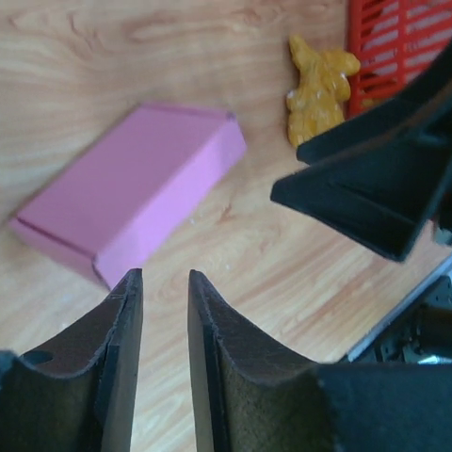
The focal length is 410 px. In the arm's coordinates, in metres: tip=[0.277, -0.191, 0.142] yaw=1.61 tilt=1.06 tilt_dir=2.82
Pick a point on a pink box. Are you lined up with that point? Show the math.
Pink box: pixel (106, 212)
Where the gripper would land, going straight down: (92, 269)
Error right in the picture ≈ 0.009 m
Error up in the picture ≈ 0.030 m
Picture right, in the arm's axes = (cos(yaw), sin(yaw)) = (cos(1.61), sin(1.61)) = (-0.039, 0.999)
Picture up, in the arm's axes = (-sin(yaw), cos(yaw)) = (-0.999, -0.039)
Move = error right · picture right + error up · picture up = 0.009 · (-0.039, 0.999) + 0.030 · (-0.999, -0.039) = (-0.030, 0.008) m
New position = tip + move = (0.277, -0.191) + (-0.030, 0.008) = (0.247, -0.183) m
Distance to move = √((-0.030)² + 0.008²) = 0.031 m
Lined up (within 0.02 m)? 0.031 ≥ 0.02, so no
